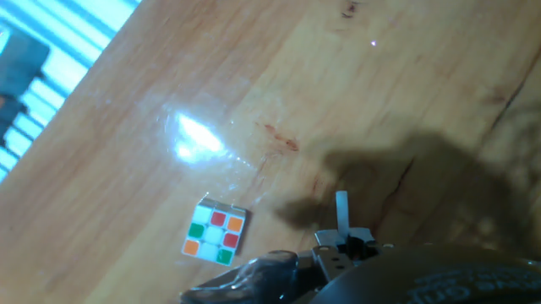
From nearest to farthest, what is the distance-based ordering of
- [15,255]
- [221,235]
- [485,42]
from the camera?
[221,235] → [15,255] → [485,42]

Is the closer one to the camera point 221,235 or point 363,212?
point 221,235

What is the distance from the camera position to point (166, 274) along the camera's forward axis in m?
0.464

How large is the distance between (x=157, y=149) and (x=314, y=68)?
214 mm

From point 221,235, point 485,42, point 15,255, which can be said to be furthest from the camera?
point 485,42

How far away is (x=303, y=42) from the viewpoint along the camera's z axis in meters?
0.470

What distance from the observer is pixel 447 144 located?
1.592 ft

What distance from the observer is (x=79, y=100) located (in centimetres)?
45.3

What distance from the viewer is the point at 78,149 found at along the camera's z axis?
1.491 ft

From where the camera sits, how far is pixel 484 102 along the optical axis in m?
0.488

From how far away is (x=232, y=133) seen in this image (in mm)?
467

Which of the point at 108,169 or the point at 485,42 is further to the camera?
the point at 485,42

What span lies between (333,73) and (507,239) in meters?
0.309

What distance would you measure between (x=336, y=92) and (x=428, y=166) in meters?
0.149

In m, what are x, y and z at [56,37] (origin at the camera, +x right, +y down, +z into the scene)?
(-0.258, -0.138, 0.452)

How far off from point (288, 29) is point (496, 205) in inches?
13.58

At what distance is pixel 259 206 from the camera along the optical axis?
1.544 feet

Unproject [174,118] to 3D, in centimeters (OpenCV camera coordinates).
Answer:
(-12.2, -4.3, 46.1)

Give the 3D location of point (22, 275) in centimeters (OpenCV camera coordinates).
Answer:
(-29.9, 14.3, 45.2)

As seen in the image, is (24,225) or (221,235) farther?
(24,225)

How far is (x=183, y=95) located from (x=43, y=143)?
0.563 feet

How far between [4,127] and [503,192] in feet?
2.017

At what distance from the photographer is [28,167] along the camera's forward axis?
45.1 centimetres
